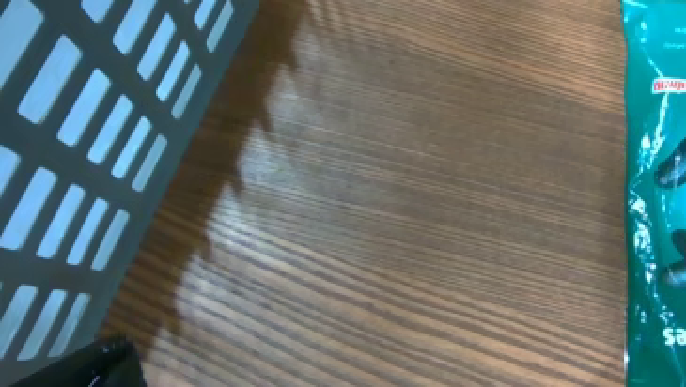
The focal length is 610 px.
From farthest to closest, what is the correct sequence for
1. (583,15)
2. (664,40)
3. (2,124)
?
1. (583,15)
2. (664,40)
3. (2,124)

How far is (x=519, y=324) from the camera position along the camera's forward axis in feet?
0.957

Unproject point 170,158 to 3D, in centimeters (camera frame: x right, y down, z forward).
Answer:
(-8.0, -1.7, 30.4)

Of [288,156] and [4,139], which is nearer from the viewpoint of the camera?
[4,139]

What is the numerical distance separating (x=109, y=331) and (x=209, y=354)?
0.164 feet

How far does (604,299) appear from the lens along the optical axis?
0.288 m

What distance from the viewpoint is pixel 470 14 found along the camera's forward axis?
0.339m

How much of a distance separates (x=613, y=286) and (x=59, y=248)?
0.240 m

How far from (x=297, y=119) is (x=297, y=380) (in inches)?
5.24

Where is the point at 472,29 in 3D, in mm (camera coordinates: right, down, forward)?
(74, -94, 336)

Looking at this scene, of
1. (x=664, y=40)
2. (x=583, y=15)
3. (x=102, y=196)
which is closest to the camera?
(x=102, y=196)

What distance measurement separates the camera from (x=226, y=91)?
0.346 meters

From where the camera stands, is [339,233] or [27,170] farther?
[339,233]

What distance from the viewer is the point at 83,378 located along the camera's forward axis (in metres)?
0.089

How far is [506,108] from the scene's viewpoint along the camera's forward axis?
32.1 centimetres

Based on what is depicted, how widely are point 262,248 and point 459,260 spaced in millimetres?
99

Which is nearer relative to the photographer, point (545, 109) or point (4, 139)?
point (4, 139)

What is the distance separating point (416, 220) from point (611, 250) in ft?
0.329

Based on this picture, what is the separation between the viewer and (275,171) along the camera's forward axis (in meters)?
0.330

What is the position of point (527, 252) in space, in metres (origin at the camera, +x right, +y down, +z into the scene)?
(0.093, 0.030, 0.300)

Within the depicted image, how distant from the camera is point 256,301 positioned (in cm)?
31.4

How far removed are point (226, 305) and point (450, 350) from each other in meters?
0.111

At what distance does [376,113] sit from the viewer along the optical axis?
331 millimetres
